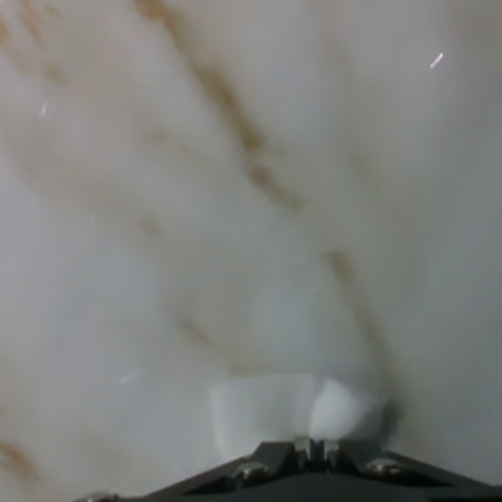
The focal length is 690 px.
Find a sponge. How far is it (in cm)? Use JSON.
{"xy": [295, 411], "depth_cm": 26.3}
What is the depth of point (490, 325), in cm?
26.6
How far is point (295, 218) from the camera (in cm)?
27.1
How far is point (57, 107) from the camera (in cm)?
27.7
